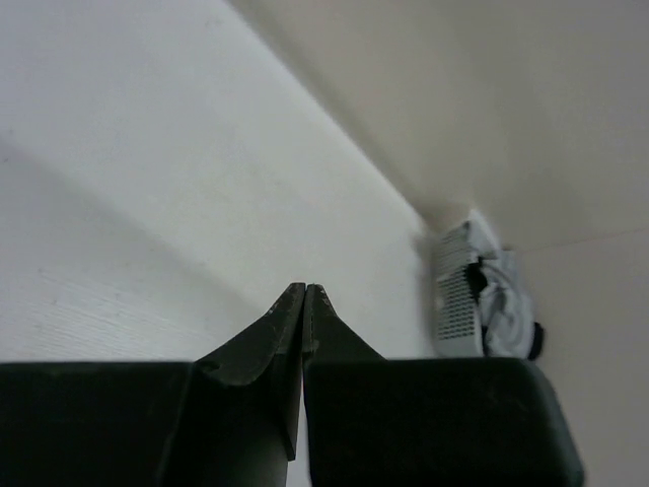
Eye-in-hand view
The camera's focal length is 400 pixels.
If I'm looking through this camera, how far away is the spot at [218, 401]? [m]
0.041 meters
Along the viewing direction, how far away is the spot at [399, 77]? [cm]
63.1 centimeters
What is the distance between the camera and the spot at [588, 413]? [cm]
75.6 centimeters
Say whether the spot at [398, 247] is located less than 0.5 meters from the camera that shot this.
no
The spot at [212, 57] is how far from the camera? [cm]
48.8 centimeters
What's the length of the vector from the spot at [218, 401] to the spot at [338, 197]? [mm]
612 millimeters
